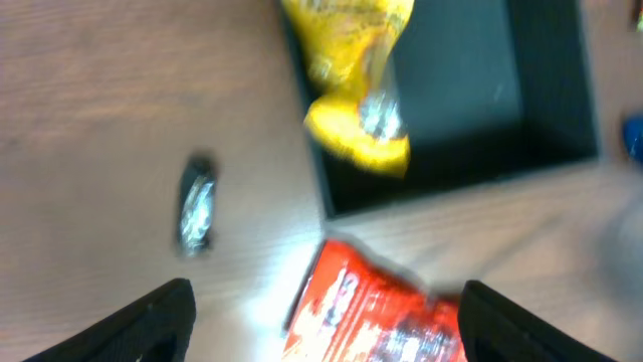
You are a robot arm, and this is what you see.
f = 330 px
does the surface at (410, 119) sit closer to the lens than the surface at (361, 121) does
Answer: no
What is the distance between the camera and the surface at (494, 196)?
Answer: 0.302m
Please tell me the depth of the surface at (363, 290) as seen from the camera.
Answer: 0.303m
the depth at the surface at (410, 314)?
Answer: 0.308m
how far is it the surface at (363, 290) to the surface at (494, 196)
Answer: 0.150m
